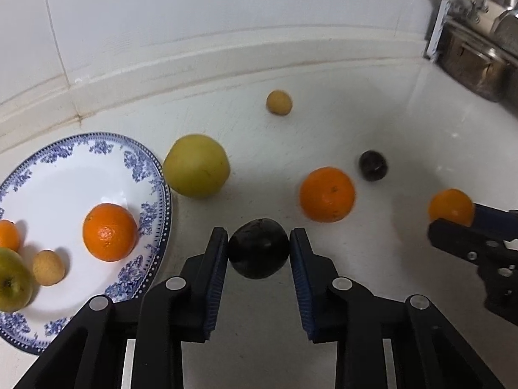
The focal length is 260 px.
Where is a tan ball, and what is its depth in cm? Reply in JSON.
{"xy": [278, 102], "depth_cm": 27.0}
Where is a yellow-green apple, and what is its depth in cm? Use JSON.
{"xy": [197, 165], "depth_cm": 17.4}
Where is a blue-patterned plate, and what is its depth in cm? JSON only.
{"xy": [62, 174], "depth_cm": 20.5}
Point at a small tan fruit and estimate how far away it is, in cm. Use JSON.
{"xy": [48, 267], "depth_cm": 12.6}
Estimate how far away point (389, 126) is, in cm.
28.3
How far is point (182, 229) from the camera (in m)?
0.181
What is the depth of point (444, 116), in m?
0.315
